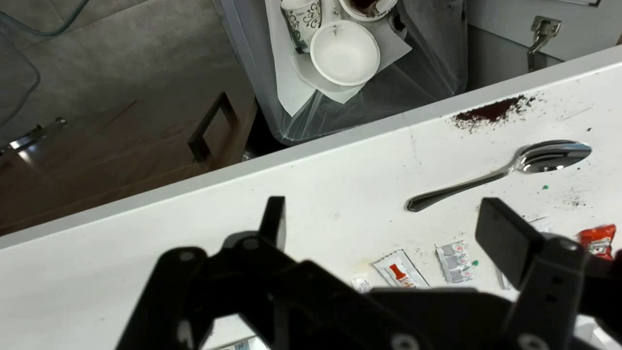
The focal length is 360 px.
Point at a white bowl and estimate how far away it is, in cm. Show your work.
Position in the image: (345, 53)
Endpoints: (319, 27), (370, 78)
Size in the image = √((370 − 319)² + (78 − 27)²) = 72 px
Real size ≈ 15.4 cm
Depth = focal length × real size / size in the image = 360 × 15.4 / 72 = 77.0 cm
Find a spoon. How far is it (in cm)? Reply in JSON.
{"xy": [505, 171], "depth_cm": 39.3}
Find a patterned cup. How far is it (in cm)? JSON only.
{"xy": [304, 23], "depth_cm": 78.2}
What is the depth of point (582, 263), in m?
0.105
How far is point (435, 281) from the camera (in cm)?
49.1
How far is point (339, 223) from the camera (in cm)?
43.6
